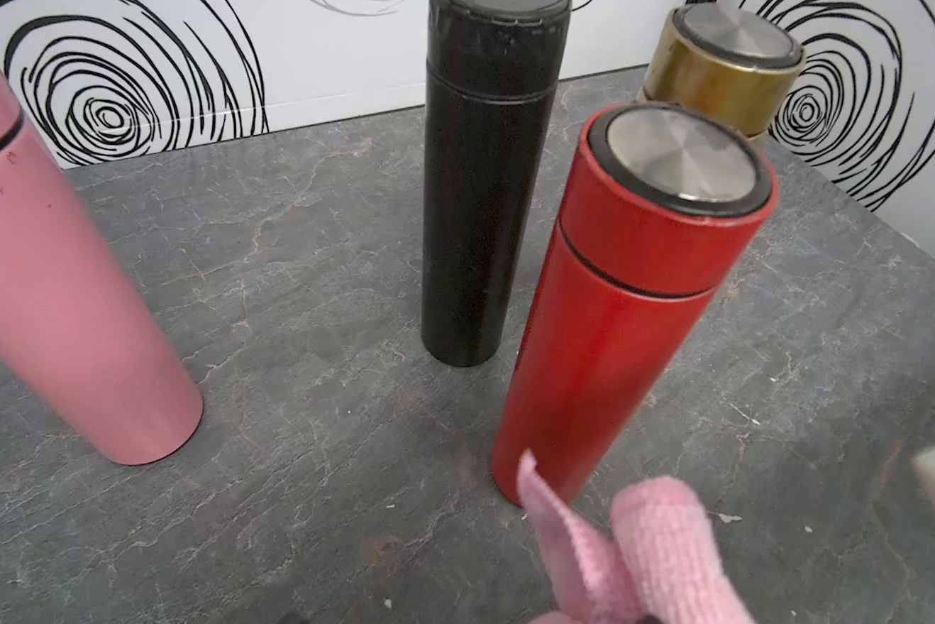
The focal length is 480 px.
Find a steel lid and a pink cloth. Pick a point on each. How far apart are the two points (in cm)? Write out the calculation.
Steel lid: pixel (729, 32), depth ≈ 21.2 cm
Pink cloth: pixel (635, 576), depth ≈ 10.5 cm
Difference across the image ≈ 19.9 cm
Depth difference = 21.2 − 10.5 = 10.7 cm
Straight-line distance = √(difference across the image² + depth difference²) = √(19.9² + 10.7²) = 22.6 cm
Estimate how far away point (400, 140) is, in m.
0.528
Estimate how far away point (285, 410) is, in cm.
33.2
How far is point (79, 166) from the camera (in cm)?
48.3
